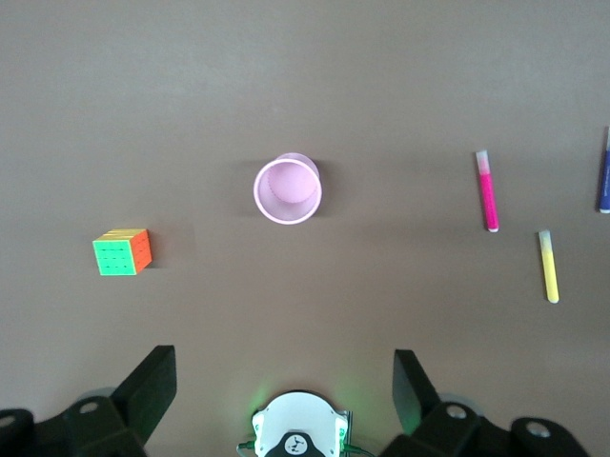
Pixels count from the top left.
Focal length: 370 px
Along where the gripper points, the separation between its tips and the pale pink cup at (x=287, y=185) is 427 mm.
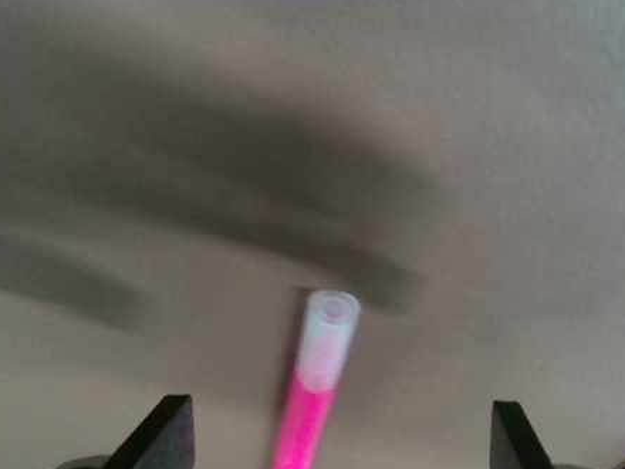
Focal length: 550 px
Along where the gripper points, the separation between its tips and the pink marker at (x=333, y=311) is 7 mm.
